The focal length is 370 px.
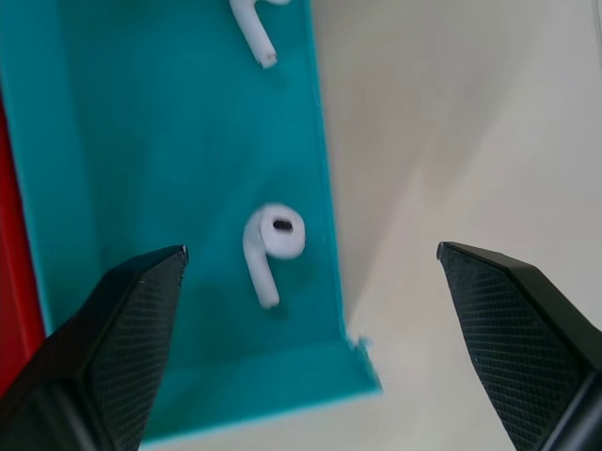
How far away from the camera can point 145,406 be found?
73 millimetres

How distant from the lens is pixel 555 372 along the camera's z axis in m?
0.060

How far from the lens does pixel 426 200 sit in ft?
0.499

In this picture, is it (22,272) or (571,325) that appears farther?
(22,272)

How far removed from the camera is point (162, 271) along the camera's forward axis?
82 millimetres

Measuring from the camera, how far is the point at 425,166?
0.152m

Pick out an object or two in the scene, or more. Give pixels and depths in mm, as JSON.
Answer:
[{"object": "tiny white stemmed earbud", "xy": [270, 241], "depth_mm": 127}]

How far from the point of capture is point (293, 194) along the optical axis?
142 millimetres

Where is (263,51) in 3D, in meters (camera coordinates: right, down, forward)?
(-0.011, -0.062, 0.131)

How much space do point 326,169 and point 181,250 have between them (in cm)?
7.1

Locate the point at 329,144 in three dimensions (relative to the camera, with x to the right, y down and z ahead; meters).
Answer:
(0.013, -0.031, 0.144)

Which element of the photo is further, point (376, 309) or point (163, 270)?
point (376, 309)

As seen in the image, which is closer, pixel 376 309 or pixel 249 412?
pixel 249 412

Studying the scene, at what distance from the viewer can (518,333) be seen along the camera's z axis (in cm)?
6.9

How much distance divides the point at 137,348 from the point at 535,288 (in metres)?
0.076

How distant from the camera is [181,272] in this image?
95 millimetres

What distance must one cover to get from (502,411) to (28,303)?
12.6 cm

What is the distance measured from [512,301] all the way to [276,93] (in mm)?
107
